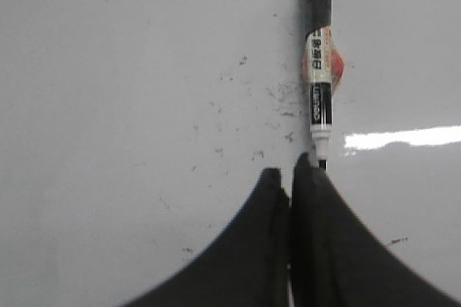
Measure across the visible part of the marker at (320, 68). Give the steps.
True size ≈ 1.9 cm
Endpoints: (303, 68), (331, 68)
Size in pixels = 331 − 303 = 28 px
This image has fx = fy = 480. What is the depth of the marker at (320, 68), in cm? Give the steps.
Depth = focal length × true size / size in pixels = 480 × 1.9 / 28 = 32.6 cm
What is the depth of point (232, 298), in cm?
6.4
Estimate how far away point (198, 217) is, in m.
0.333
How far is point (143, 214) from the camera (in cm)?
33.5
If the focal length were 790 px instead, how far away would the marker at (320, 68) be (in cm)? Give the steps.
Depth = focal length × true size / size in pixels = 790 × 1.9 / 28 = 53.6 cm
